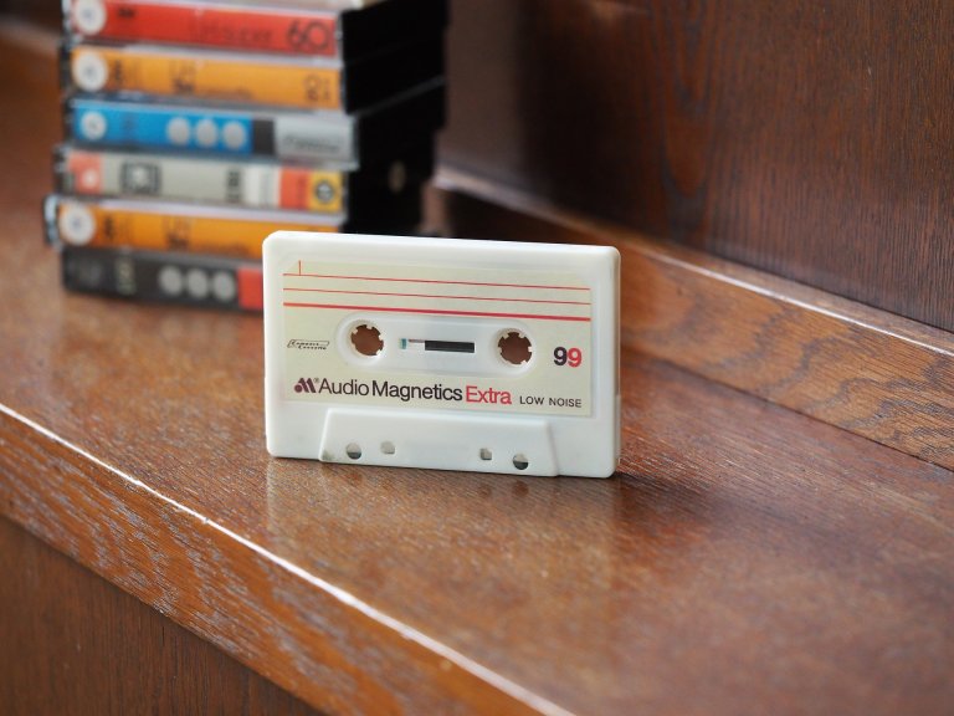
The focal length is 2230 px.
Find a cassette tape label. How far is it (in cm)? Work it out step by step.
Location: (437, 338)
Edge pixels: (283, 328), (589, 348)
Size in pixels = sqrt((589 - 283)^2 + (348 - 328)^2) = 307 px
Real size: about 8.5 cm
Distance from the camera = focal length * real size / size in pixels = 2230 * 8.5 / 307 = 61.7 cm
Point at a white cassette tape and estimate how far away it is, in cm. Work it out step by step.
Location: (442, 353)
Edge pixels: (266, 336), (616, 371)
Size in pixels = sqrt((616 - 266)^2 + (371 - 336)^2) = 352 px
Real size: about 9.7 cm
Distance from the camera = focal length * real size / size in pixels = 2230 * 9.7 / 352 = 61.5 cm
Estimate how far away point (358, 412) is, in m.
0.624
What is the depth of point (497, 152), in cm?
78.1
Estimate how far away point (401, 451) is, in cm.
62.6
